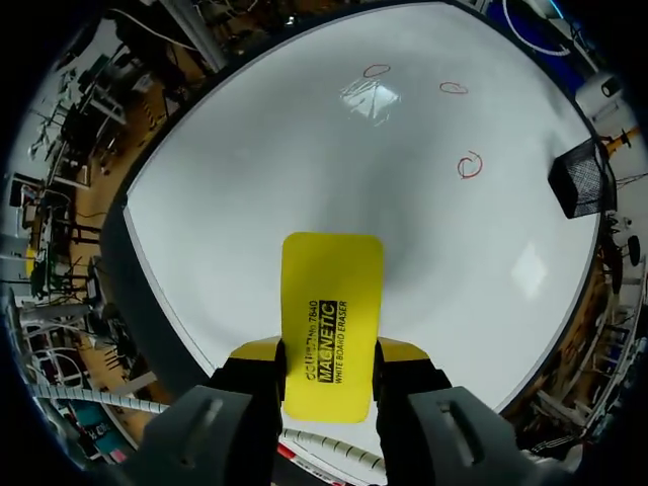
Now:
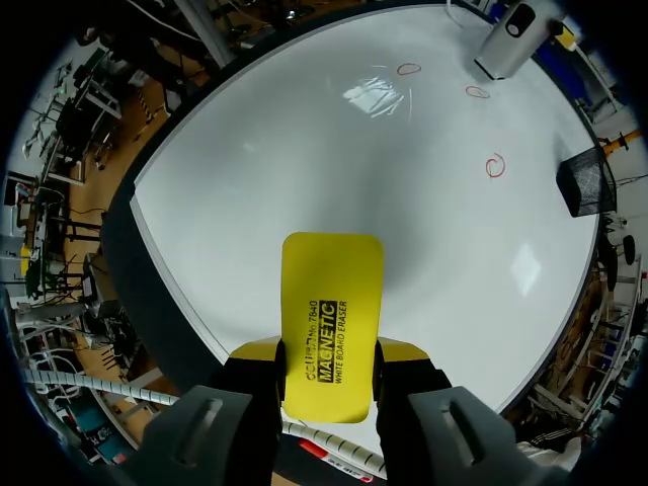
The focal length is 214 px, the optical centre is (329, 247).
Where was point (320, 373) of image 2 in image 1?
moved
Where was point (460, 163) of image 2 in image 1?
[426, 164]
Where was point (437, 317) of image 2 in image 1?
[396, 329]
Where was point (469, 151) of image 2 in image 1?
[438, 151]
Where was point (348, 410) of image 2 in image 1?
moved
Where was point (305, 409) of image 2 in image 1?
moved
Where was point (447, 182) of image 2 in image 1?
[409, 186]
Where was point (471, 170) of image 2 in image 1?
[439, 171]
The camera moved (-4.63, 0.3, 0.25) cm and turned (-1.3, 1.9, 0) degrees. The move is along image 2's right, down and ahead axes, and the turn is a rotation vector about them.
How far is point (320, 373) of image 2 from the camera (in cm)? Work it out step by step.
Match in image 1: it moved, so can't triangulate
Depth by eye ≈ 8.8 cm
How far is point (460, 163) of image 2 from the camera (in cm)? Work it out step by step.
Match in image 1: (426, 164)
Lens distortion: too large to triangulate
Depth by eye ≈ 17.4 cm
